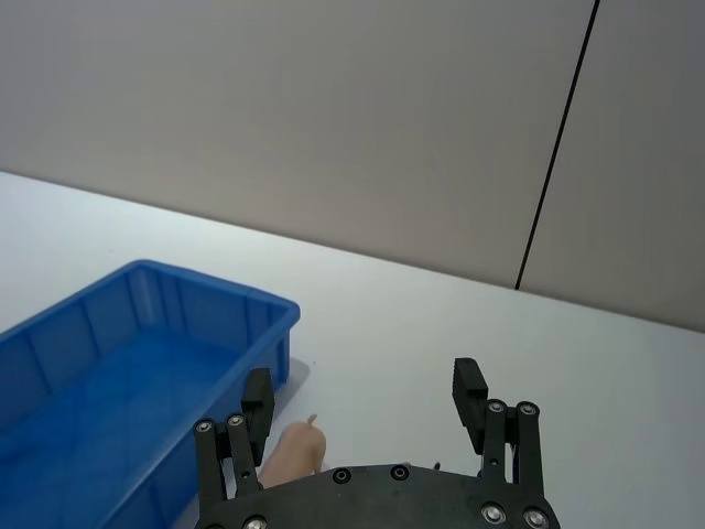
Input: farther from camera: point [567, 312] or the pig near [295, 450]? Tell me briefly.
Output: Of point [567, 312] and the pig near [295, 450], the one sitting further away is point [567, 312].
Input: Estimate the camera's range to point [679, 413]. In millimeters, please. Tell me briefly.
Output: In camera coordinates, point [679, 413] has a depth of 358 mm.
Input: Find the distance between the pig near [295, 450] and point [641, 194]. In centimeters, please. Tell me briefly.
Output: Measured point to point, the pig near [295, 450] and point [641, 194] are 41.1 cm apart.
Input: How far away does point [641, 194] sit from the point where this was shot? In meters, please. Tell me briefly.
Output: Point [641, 194] is at a depth of 0.432 m.
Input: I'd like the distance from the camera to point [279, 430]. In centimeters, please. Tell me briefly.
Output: Point [279, 430] sits 32.9 cm from the camera.
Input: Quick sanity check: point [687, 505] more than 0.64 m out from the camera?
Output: No
